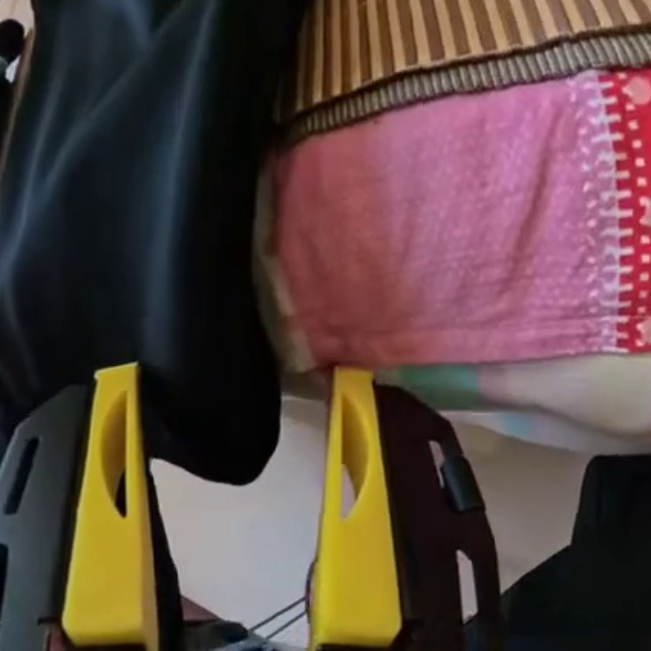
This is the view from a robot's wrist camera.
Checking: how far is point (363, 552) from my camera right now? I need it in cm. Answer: 6.9 cm
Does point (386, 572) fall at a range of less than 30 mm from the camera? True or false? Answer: false
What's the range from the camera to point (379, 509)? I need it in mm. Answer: 77 mm
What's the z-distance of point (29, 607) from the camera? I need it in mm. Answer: 47 mm
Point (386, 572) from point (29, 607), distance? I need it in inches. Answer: 2.4 in
